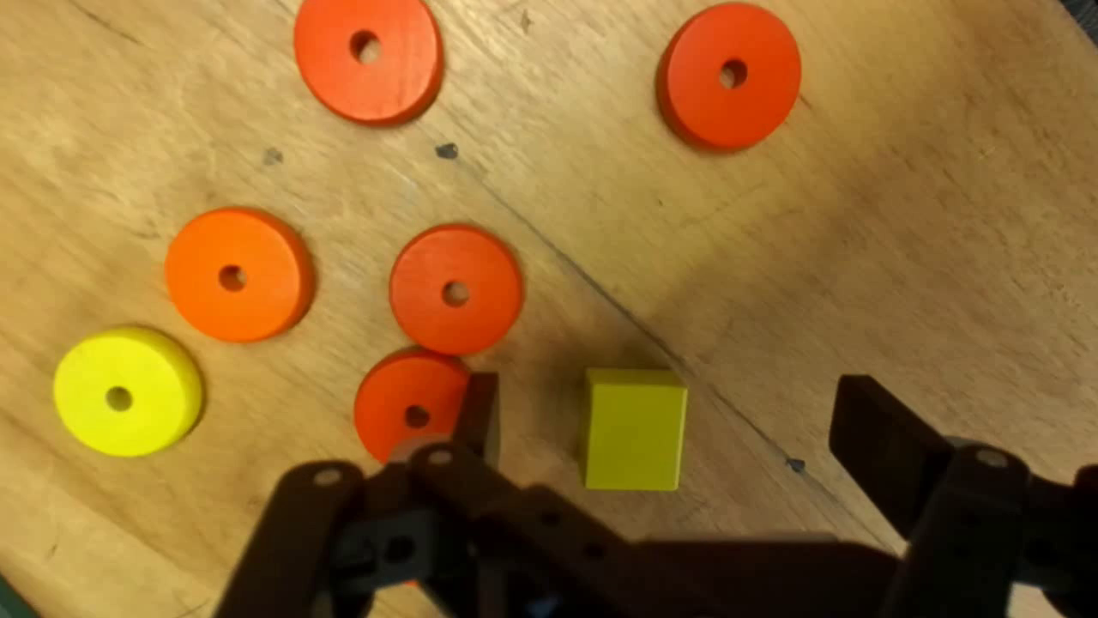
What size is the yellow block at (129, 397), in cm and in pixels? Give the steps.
Physical size ≈ 3.6 cm
Edges: (107, 330), (148, 453)
Size in the image = √((148 - 107)² + (453 - 330)²) = 130 px
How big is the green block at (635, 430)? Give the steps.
Physical size ≈ 3.4 cm
Edges: (634, 489), (637, 370)
Size in the image = √((637 - 634)² + (489 - 370)²) = 119 px
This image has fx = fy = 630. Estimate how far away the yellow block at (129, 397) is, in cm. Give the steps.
Depth = focal length × physical size / size in the image = 630 × 3.6 / 130 = 17.4 cm
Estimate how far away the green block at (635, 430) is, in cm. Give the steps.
Depth = focal length × physical size / size in the image = 630 × 3.4 / 119 = 18.0 cm
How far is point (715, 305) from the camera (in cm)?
18.6
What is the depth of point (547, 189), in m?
0.176
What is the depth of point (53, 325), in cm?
17.7
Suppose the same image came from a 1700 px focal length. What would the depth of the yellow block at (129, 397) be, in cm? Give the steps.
Depth = focal length × physical size / size in the image = 1700 × 3.6 / 130 = 47.1 cm
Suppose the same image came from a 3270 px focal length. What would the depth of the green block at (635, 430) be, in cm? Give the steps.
Depth = focal length × physical size / size in the image = 3270 × 3.4 / 119 = 93.4 cm
